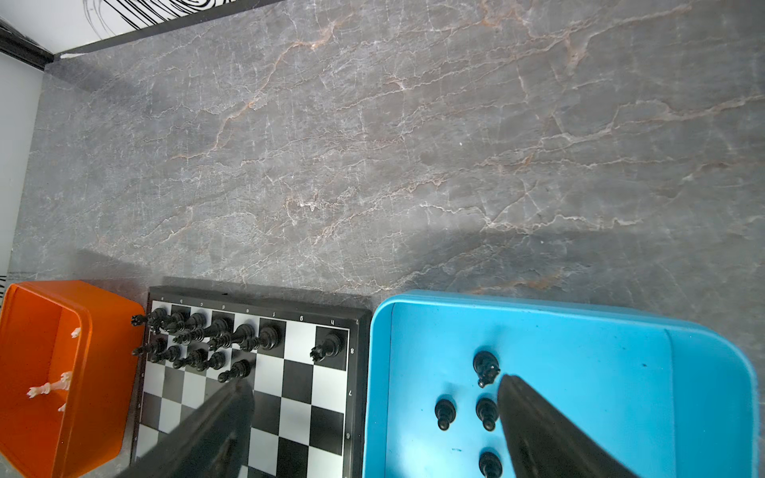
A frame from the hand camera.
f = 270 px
Operator: Should someone behind the camera, looking the same way, grab the pawn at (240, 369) with their right or left hand to avoid reaching across their body?
Robot: left
Operator: Of the two upright gridlines in a rule-of-thirds overlay, which one, left or right, is more distant from the pawn?
Robot: right
